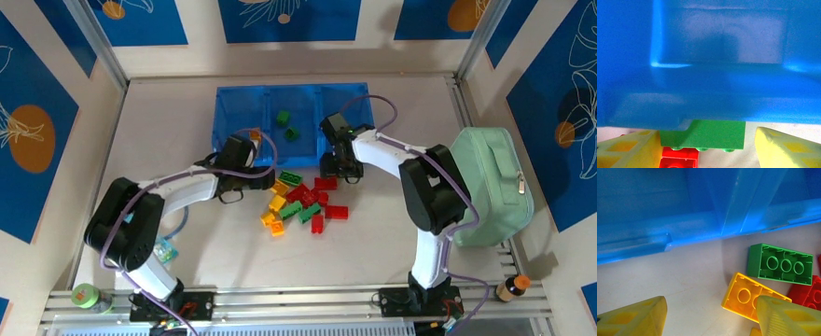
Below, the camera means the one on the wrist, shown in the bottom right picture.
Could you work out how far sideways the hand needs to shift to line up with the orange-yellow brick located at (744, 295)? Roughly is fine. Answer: 3 centimeters to the right
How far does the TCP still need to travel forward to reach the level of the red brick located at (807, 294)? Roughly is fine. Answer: about 3 centimeters
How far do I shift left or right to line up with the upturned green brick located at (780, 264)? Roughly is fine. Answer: 7 centimeters to the right
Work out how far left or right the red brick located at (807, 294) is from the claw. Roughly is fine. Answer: 10 centimeters to the right
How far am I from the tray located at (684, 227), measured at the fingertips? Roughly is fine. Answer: about 5 centimeters
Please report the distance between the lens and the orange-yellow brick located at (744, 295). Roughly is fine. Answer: about 12 centimeters
